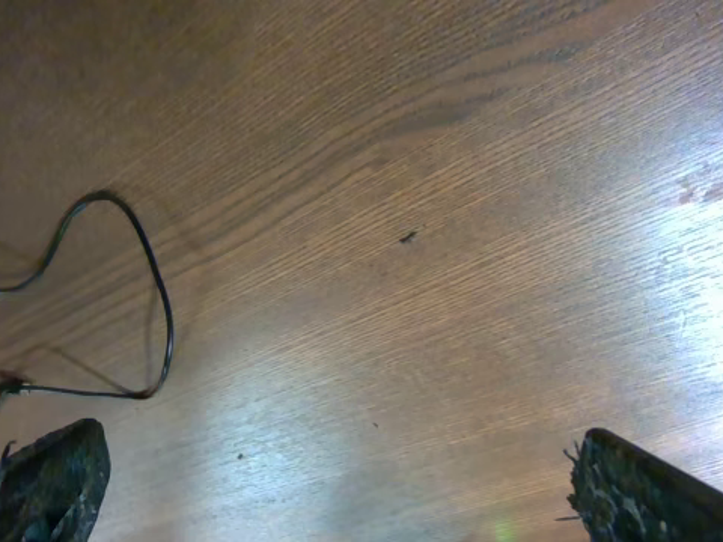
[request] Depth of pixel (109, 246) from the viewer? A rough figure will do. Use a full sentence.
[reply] The distance between the lens and pixel (109, 246) is 0.30 m.
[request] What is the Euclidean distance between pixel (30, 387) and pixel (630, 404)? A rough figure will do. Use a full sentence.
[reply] The distance of pixel (30, 387) from pixel (630, 404) is about 0.42 m.
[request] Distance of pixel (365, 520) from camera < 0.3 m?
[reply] No.
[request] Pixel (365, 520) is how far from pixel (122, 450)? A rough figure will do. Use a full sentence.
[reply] A straight line from pixel (122, 450) to pixel (365, 520) would be 0.20 m long.
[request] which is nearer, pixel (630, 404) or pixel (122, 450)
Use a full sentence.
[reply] Between pixel (630, 404) and pixel (122, 450), the one more in the foreground is pixel (630, 404).
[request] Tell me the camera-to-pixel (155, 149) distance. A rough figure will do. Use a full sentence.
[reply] Pixel (155, 149) is at a depth of 0.26 m.
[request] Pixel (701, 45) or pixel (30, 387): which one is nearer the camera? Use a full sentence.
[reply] Between pixel (701, 45) and pixel (30, 387), the one closer to the camera is pixel (701, 45).
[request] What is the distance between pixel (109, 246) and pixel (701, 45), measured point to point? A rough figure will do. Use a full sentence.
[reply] Pixel (109, 246) and pixel (701, 45) are 0.32 m apart.
